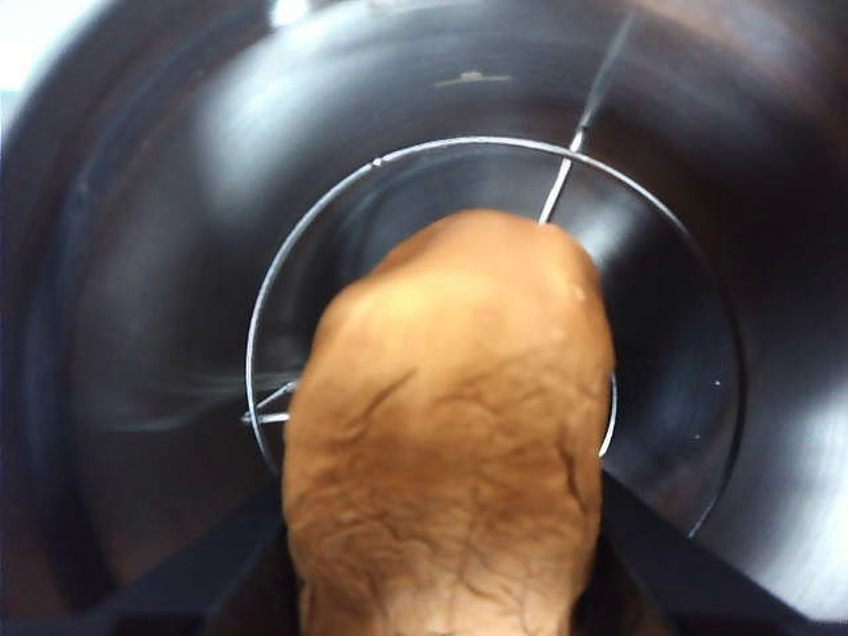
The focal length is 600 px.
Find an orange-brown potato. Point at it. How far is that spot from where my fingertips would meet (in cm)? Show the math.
Where the fingertips would meet: pixel (439, 459), depth ~ 12.3 cm
Orange-brown potato: pixel (451, 439), depth ~ 7.6 cm
Ahead = object depth - fingertip depth = 7.6 - 12.3 = -4.7 cm
Right of the fingertips ~ 0.1 cm
Down from the fingertips ~ -1.4 cm
Distance = sqrt(ahead**2 + right**2 + down**2) = sqrt((-4.7)**2 + 0.1**2 + (-1.4)**2) = 4.9 cm
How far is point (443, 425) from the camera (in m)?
0.076
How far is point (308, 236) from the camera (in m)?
0.144
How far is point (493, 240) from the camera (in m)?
0.088
